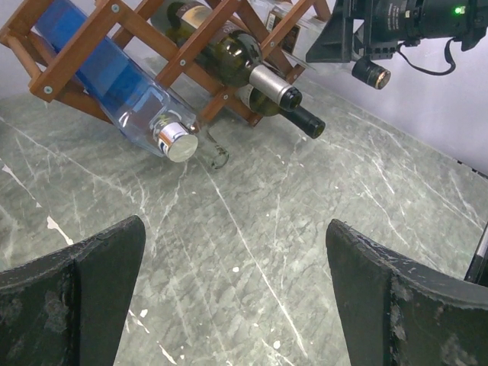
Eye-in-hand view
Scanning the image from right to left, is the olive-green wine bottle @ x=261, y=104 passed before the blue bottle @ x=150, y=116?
Yes
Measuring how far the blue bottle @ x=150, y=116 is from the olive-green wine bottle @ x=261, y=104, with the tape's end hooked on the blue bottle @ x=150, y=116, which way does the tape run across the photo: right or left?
Right
